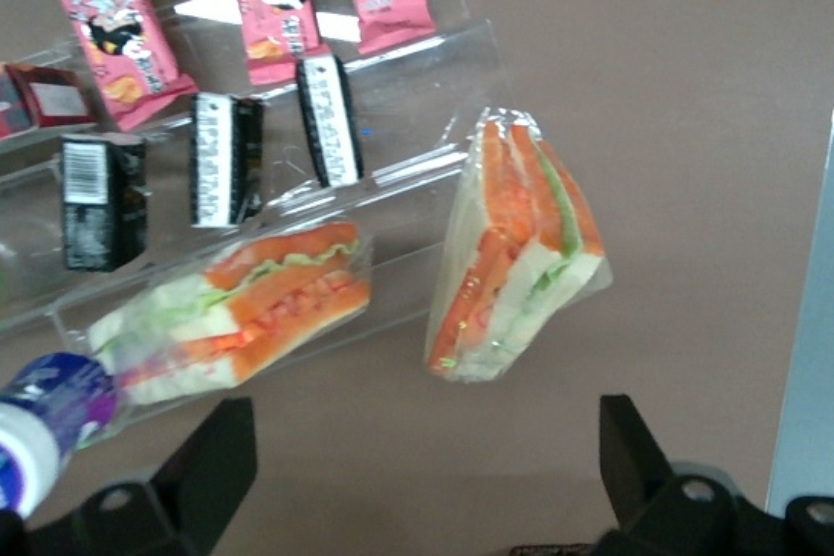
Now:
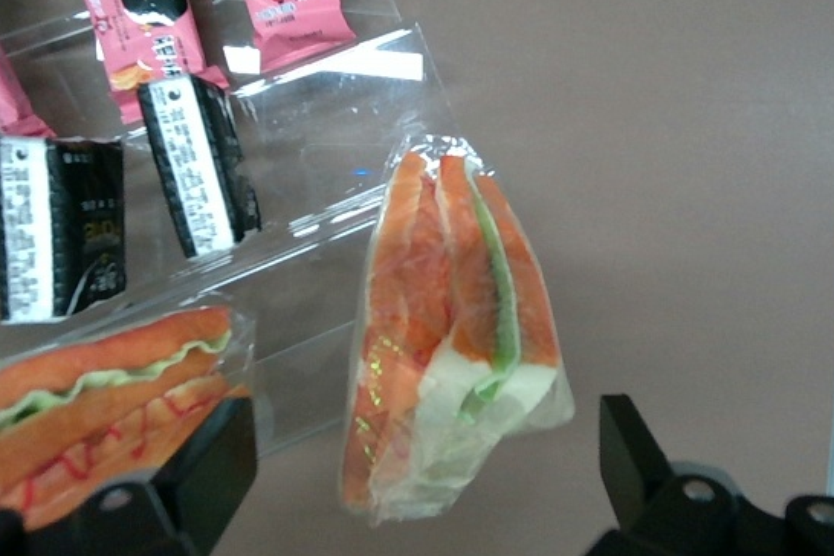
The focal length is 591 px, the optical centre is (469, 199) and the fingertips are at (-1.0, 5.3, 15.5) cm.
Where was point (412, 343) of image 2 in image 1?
[512, 240]
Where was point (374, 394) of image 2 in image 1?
[477, 277]
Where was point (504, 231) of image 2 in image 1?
[563, 177]
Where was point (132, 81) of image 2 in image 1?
[263, 52]
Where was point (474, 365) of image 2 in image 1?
[551, 253]
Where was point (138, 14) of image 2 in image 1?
out of view
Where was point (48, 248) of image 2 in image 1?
[227, 174]
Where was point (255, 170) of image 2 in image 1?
[361, 127]
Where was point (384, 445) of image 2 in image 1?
[473, 316]
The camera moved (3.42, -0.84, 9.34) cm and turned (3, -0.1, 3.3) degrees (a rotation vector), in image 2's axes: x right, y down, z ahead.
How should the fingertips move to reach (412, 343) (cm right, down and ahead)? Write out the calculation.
In image 1: (512, 240)
Lens distortion: small
Corrected for the turn = (512, 240) rotated by (-3, 0.1, -3.3) degrees = (516, 269)
Disparity in x = 516 − 412 = 104 px
Pixels from centre = 516 − 469 = 47 px
Depth = (focal length × move right − pixels from centre × move ahead) / disparity = (591 × 3.42 − 47 × 9.34) / 104 = (2021.22 − 438.98) / 104 = 1582.24 / 104 = 15.2 cm
Right of the camera = (x − centre x) × depth / focal length = (412 − 469) × 15.2 / 591 = -1.5 cm
Down from the camera = (y − centre y) × depth / focal length = (343 − 199) × 15.2 / 591 = 3.7 cm
From the fingertips = (right, down, depth) − fingertips = (-1.5, 3.7, 15.2) − (-1.0, 5.3, 15.5) = (-0.5, -1.6, -0.3) cm
Between the fingers? maybe
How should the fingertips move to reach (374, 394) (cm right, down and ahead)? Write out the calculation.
In image 1: (477, 277)
Lens distortion: small
Corrected for the turn = (477, 277) rotated by (-3, 0.1, -3.3) degrees = (484, 308)
Disparity in x = 484 − 374 = 110 px
Pixels from centre = 484 − 469 = 15 px
Depth = (focal length × move right − pixels from centre × move ahead) / disparity = (591 × 3.42 − 15 × 9.34) / 110 = (2021.22 − 140.1) / 110 = 1881.12 / 110 = 17.1 cm
Right of the camera = (x − centre x) × depth / focal length = (374 − 469) × 17.1 / 591 = -2.7 cm
Down from the camera = (y − centre y) × depth / focal length = (394 − 199) × 17.1 / 591 = 5.6 cm
From the fingertips = (right, down, depth) − fingertips = (-2.7, 5.6, 17.1) − (-1.0, 5.3, 15.5) = (-1.7, 0.3, 1.6) cm
Between the fingers? no
